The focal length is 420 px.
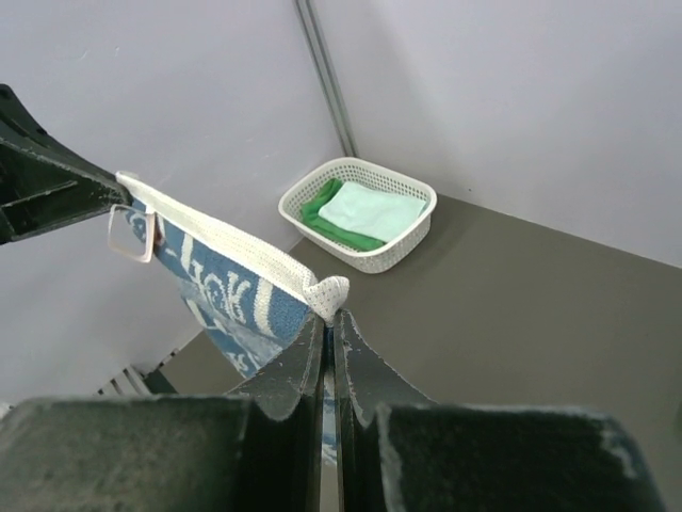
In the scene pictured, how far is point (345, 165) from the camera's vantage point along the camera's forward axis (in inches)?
41.69

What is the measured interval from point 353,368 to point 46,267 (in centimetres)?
81.5

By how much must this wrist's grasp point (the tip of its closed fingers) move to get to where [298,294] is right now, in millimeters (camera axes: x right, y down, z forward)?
(-12, -7, 6)

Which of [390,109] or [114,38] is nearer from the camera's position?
[114,38]

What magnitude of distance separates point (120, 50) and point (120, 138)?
0.463 ft

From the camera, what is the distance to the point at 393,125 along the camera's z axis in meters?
0.941

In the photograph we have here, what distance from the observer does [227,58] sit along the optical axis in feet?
2.641

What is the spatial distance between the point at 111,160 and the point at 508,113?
70.0cm

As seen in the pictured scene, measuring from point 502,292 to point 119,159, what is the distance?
2.385ft

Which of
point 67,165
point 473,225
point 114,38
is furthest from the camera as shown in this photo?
point 473,225

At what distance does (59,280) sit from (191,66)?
0.455 m

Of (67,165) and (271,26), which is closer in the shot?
(67,165)

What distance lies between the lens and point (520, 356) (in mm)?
661

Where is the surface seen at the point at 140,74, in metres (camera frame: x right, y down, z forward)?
(-0.346, -0.319, 0.712)

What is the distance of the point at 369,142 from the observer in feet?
3.428

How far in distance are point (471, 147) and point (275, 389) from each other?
0.836 metres

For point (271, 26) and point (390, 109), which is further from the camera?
point (390, 109)

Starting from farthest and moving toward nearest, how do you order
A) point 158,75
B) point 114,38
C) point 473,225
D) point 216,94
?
point 473,225
point 216,94
point 158,75
point 114,38

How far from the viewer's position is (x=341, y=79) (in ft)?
3.147

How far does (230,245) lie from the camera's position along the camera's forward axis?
0.635 ft

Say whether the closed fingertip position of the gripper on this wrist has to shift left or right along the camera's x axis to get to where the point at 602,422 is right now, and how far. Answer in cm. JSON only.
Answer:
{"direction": "right", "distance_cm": 2.5}

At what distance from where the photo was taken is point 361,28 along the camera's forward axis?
816mm

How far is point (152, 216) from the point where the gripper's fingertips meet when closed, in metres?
0.165

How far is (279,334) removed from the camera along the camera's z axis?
0.170 m

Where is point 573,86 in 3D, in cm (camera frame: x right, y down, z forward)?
(34.6, -25.6, 61.4)

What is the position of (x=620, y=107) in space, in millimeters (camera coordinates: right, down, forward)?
(399, -217, 588)

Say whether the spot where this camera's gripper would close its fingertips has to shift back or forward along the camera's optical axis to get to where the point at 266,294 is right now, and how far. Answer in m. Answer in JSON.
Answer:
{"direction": "forward", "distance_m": 0.024}
